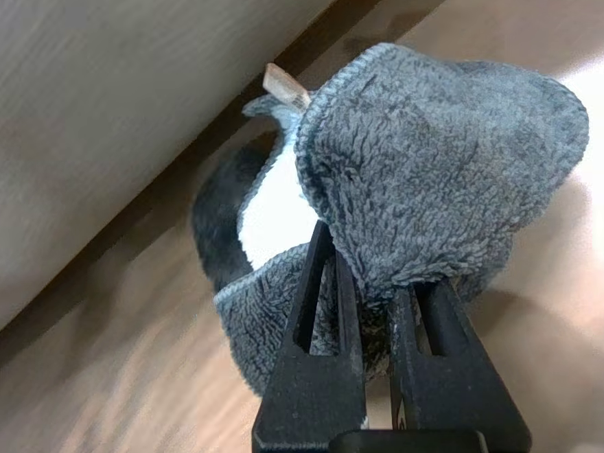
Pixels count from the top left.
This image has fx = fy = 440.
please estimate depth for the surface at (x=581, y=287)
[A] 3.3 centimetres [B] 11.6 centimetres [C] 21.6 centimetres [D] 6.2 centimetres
B
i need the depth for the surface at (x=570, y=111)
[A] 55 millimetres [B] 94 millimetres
B
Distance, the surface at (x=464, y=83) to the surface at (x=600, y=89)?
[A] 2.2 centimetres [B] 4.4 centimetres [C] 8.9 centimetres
B
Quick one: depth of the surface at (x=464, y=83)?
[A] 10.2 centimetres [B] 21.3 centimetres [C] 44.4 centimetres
A
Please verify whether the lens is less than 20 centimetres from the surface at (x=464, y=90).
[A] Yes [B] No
A
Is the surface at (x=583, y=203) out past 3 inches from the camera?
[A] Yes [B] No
A
